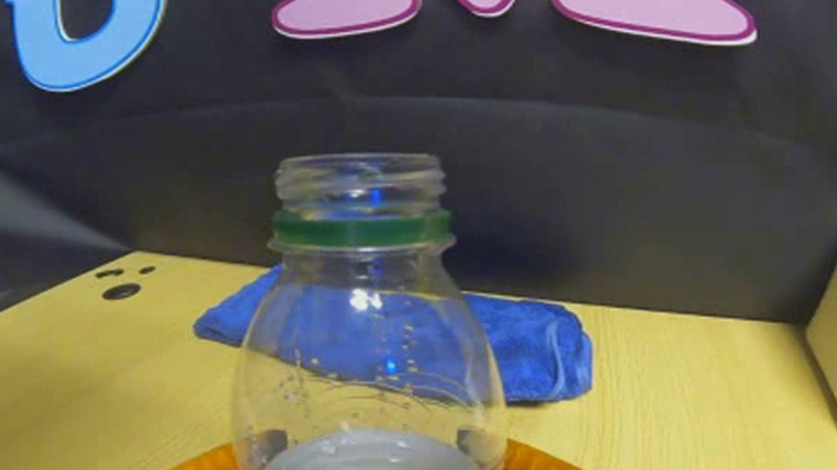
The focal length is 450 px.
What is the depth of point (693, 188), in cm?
28.9
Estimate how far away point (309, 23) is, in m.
0.303
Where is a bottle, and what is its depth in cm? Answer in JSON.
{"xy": [364, 397], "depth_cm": 8.9}
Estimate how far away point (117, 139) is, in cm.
46.4
